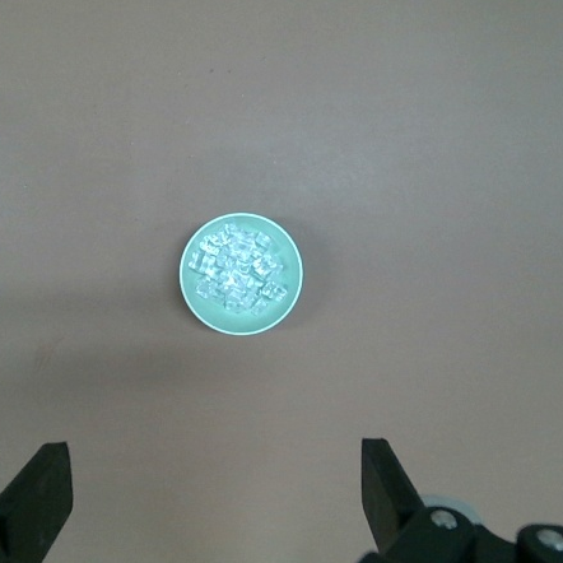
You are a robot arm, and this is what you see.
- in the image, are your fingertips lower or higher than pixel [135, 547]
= higher
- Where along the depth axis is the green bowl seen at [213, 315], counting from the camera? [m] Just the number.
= 0.565
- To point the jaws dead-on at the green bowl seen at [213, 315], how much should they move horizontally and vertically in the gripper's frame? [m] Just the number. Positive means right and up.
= -0.026, -0.039
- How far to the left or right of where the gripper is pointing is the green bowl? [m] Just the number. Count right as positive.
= -0.026
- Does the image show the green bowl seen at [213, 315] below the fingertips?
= no
